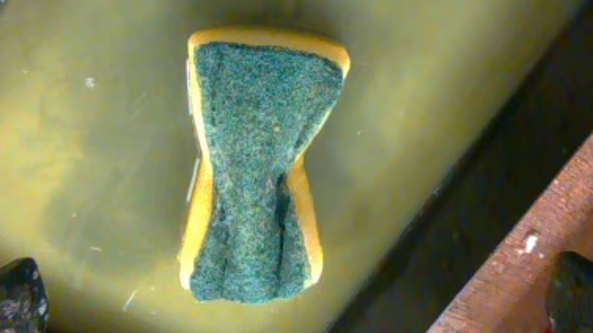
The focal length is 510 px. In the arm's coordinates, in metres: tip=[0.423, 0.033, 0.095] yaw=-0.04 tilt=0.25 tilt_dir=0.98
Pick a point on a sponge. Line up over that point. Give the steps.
Sponge: pixel (265, 73)
Spot straight below the gripper: (267, 149)
Error right in the picture ~ -0.001 m
Error up in the picture ~ 0.026 m
Picture right, in the arm's axes = (cos(yaw), sin(yaw)) = (cos(-0.04), sin(-0.04)) = (0.999, -0.040)
Picture up, in the arm's axes = (-sin(yaw), cos(yaw)) = (0.040, 0.999)
Move = error right * picture right + error up * picture up = -0.001 * (0.999, -0.040) + 0.026 * (0.040, 0.999) = (0.000, 0.026) m
New position = tip + move = (0.423, 0.033) + (0.000, 0.026) = (0.423, 0.059) m
Length of the move = sqrt(0.000**2 + 0.026**2) = 0.026 m
Lined up before the move (within 0.02 m)? 0.026 >= 0.02, so no
